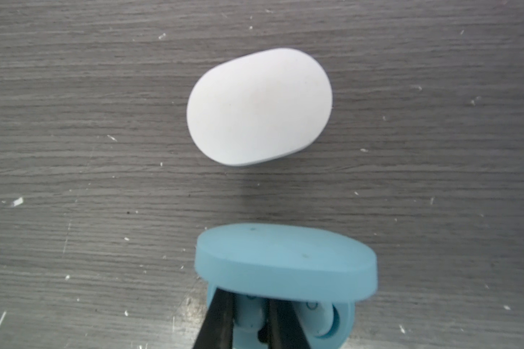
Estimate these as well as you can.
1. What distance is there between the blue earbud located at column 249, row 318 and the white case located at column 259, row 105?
7.3 cm
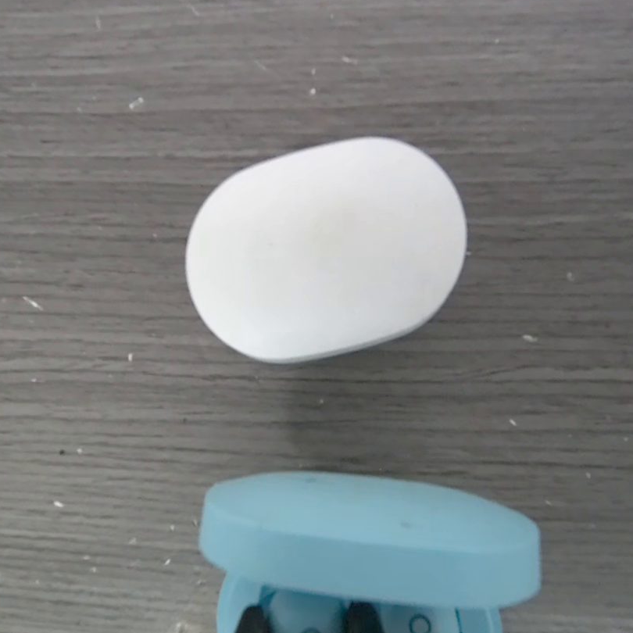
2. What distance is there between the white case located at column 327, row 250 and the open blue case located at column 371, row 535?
5.3 cm
